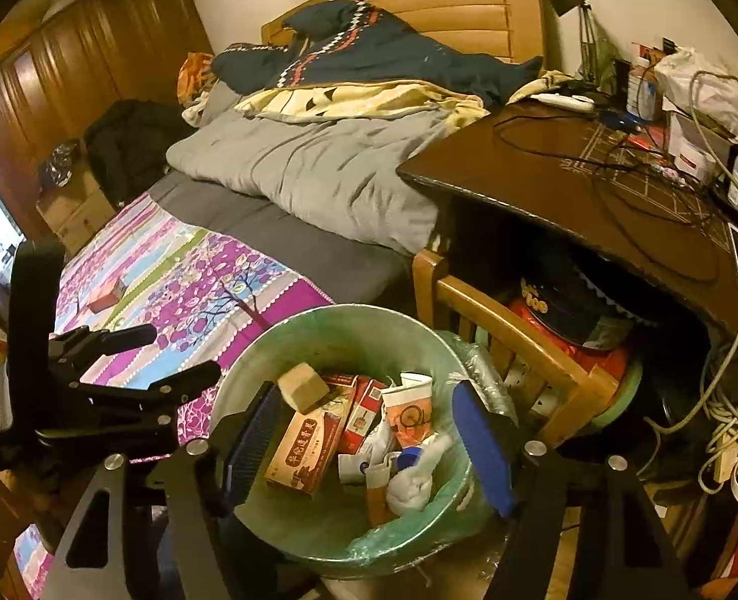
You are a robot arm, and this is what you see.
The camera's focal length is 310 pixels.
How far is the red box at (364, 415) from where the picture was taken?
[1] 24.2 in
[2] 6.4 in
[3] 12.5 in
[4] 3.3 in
[3] 12.5 in

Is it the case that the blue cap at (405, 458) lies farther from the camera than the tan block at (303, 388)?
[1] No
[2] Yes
[1] No

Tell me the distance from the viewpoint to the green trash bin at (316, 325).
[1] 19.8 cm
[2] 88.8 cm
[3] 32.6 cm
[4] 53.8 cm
[3] 32.6 cm

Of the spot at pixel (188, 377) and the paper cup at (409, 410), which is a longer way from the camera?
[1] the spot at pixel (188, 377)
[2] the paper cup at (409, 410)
[2] the paper cup at (409, 410)

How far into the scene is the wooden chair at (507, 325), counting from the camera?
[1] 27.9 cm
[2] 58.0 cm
[1] 27.9 cm

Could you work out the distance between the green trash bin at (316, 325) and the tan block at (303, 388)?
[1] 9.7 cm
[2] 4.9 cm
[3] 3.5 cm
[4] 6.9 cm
[4] 6.9 cm

